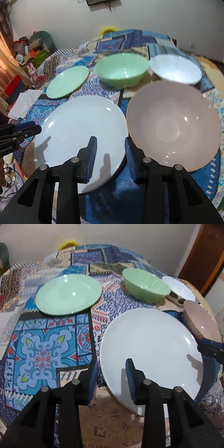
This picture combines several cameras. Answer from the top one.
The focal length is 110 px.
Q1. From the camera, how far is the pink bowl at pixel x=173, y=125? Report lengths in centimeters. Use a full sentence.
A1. In camera coordinates, the pink bowl at pixel x=173, y=125 has a depth of 16.8 cm.

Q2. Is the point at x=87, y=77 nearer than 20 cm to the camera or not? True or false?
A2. False

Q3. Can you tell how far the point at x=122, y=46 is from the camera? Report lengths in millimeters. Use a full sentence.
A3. The z-distance from the camera to the point at x=122, y=46 is 529 mm.

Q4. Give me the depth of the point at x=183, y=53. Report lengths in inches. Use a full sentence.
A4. The point at x=183, y=53 sits 14.1 in from the camera.

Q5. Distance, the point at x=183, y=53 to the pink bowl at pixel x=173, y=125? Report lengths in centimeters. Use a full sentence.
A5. In the real scene, the point at x=183, y=53 and the pink bowl at pixel x=173, y=125 are separated by 41.4 cm, point to point.

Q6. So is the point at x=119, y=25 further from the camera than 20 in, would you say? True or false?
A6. True

